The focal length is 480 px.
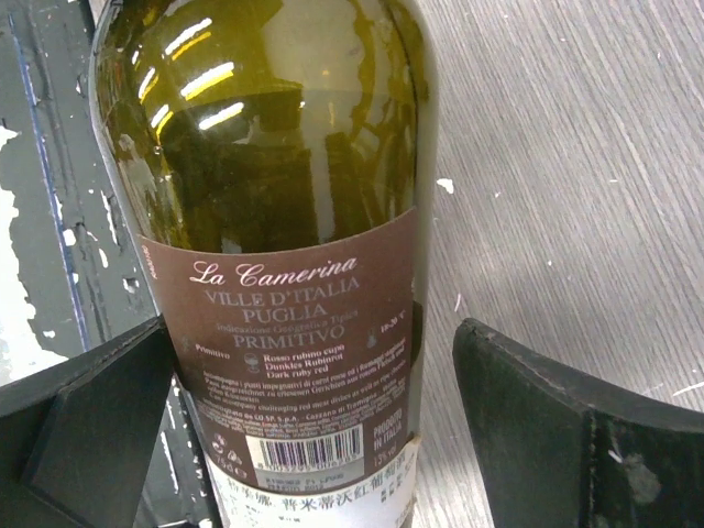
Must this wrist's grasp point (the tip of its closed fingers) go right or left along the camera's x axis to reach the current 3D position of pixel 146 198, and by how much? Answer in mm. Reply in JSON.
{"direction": "left", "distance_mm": 25}

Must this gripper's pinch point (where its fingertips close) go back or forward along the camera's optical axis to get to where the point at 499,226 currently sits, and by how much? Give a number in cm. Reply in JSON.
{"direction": "forward", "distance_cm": 11.1}

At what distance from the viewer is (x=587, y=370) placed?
245 mm

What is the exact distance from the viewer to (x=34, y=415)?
0.244 feet

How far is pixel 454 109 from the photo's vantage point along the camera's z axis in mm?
270

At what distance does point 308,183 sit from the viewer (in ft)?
0.26

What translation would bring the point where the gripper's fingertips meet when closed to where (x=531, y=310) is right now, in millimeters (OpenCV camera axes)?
(106, 4, 105)

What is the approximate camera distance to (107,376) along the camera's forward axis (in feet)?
0.33

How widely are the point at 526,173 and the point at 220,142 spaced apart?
0.22m

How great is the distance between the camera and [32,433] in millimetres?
73

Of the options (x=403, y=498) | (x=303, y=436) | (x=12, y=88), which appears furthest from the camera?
(x=12, y=88)

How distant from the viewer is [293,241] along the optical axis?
8.4 cm

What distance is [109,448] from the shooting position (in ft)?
0.33

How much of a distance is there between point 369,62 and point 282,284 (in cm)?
4.1

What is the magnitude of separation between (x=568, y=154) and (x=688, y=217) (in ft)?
0.21

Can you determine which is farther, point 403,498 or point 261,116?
point 403,498

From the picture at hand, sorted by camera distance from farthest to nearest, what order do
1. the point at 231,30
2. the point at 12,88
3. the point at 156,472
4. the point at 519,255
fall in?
the point at 12,88
the point at 156,472
the point at 519,255
the point at 231,30

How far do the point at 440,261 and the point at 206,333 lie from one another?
18.9 cm

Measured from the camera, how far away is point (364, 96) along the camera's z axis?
0.08 metres

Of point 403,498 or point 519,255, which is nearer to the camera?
point 403,498

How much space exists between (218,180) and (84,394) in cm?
5.1

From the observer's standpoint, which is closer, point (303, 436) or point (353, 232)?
point (353, 232)

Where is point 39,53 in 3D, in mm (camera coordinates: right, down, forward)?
(-235, -159, 342)

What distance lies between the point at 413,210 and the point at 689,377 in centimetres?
21.2

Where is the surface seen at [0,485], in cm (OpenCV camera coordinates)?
(-5.2, 3.3, 6.6)

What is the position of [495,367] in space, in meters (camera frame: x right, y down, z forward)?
(0.034, 0.025, 0.116)

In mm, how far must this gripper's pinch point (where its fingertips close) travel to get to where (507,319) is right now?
143
